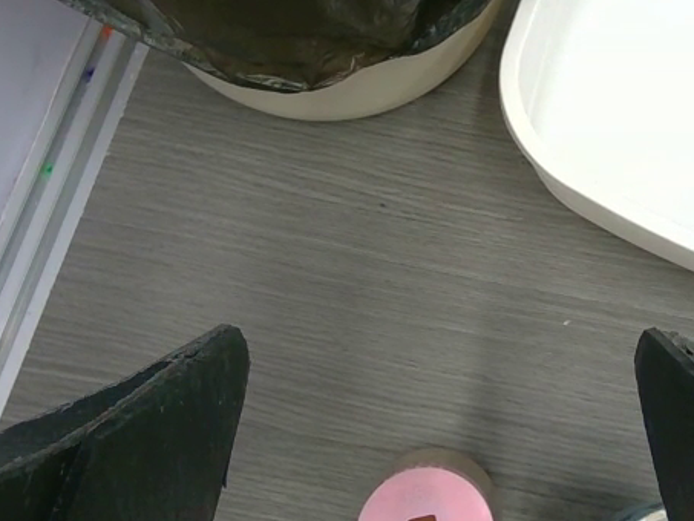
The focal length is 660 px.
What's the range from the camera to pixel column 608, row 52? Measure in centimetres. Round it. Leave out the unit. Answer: 37
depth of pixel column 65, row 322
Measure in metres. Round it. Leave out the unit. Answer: 0.37
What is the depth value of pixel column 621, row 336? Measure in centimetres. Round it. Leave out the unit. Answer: 32
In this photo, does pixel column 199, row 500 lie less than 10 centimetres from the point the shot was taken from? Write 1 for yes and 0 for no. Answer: 0
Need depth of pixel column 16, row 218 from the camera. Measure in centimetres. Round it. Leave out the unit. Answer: 43
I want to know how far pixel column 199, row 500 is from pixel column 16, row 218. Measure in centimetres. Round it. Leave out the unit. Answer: 35
